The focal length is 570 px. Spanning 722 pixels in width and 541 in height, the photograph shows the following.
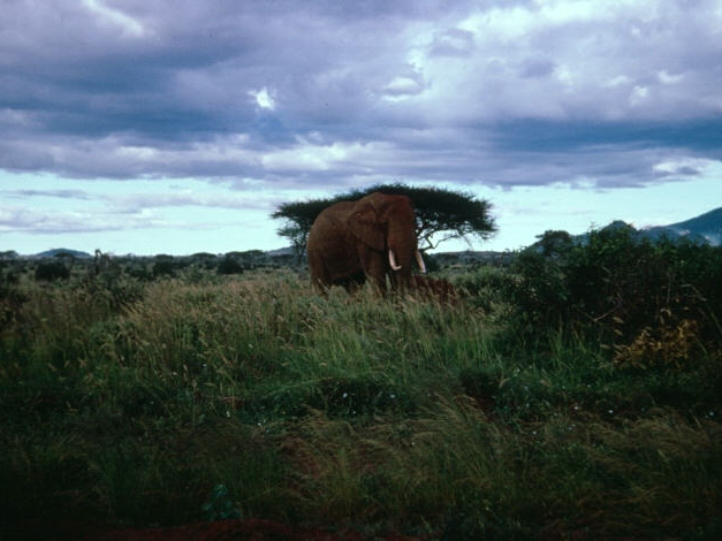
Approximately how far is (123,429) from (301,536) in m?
2.92

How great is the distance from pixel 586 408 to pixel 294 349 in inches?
152

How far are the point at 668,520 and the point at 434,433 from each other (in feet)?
5.70

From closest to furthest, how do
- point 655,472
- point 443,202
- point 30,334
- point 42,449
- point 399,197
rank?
point 655,472
point 42,449
point 30,334
point 399,197
point 443,202

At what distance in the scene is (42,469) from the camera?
4.76 metres

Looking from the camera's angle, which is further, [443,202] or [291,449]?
[443,202]

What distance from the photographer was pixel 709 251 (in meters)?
7.34

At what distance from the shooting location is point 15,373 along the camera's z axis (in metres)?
7.91

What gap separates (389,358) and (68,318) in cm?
627

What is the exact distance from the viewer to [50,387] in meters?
7.23

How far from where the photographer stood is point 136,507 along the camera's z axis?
4174 mm

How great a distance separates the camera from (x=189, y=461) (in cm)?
481

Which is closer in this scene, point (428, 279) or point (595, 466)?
point (595, 466)

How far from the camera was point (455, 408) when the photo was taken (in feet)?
17.3

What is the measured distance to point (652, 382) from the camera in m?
5.95

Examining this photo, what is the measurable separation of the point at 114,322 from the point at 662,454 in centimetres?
807

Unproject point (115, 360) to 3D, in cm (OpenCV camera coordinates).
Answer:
(-330, 122, 774)

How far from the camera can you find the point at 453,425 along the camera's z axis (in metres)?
4.87

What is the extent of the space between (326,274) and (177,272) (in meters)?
12.2

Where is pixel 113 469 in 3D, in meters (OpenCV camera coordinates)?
(-1.91, 1.53, 4.44)

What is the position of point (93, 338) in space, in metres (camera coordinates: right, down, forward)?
(-4.10, 1.05, 8.84)

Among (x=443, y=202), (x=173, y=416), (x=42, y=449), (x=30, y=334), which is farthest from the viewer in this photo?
(x=443, y=202)
